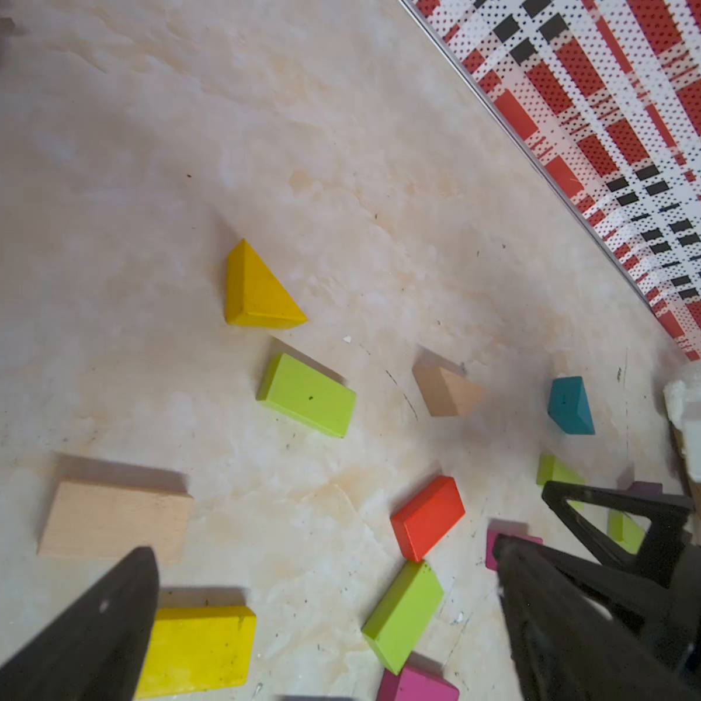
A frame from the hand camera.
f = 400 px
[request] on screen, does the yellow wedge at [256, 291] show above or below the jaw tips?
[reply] above
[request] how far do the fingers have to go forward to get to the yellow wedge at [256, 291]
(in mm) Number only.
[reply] 145
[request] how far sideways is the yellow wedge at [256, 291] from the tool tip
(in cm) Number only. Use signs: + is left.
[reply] 4.0
